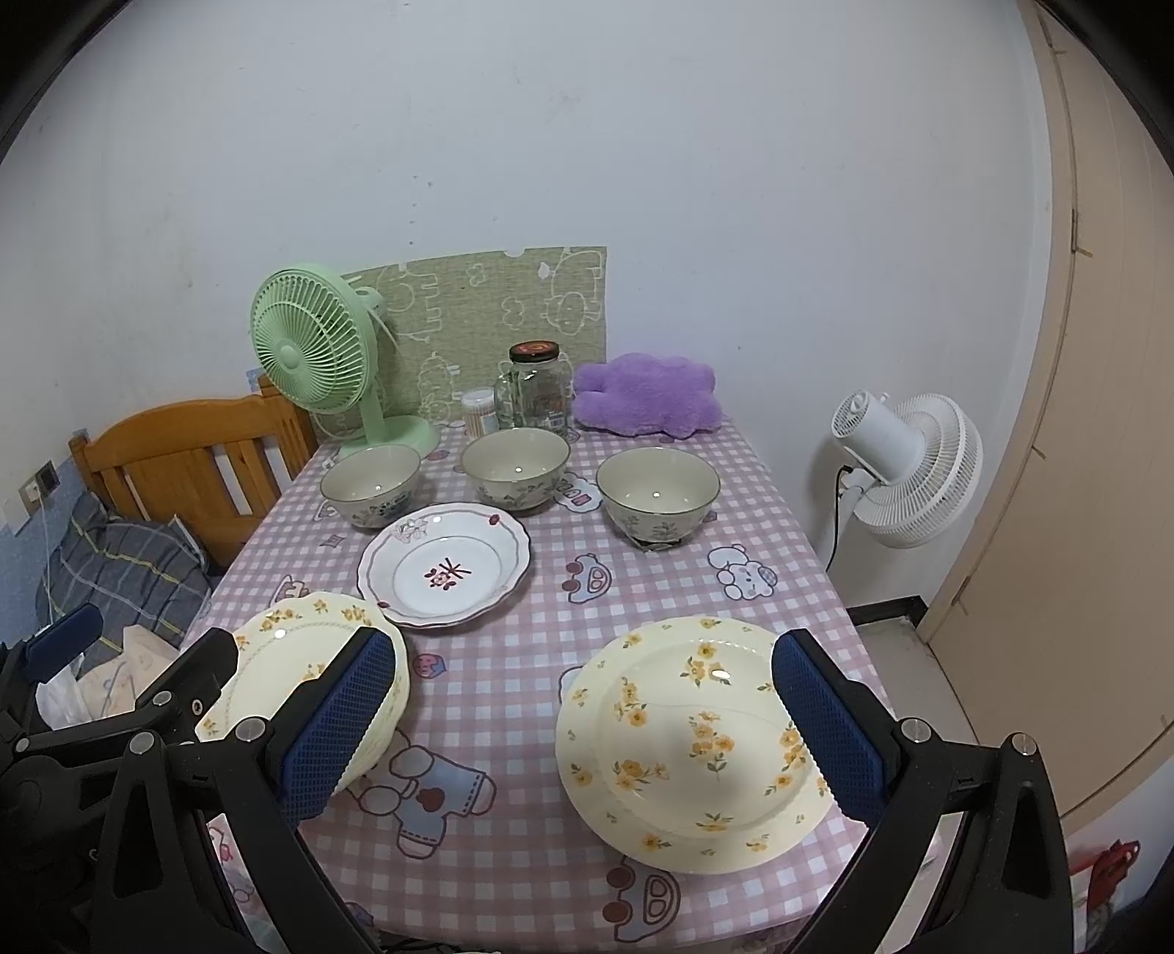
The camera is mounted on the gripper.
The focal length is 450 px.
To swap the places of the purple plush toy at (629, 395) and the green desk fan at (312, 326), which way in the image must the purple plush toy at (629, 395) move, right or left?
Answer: left
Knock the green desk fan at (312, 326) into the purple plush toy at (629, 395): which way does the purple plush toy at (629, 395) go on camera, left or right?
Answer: right
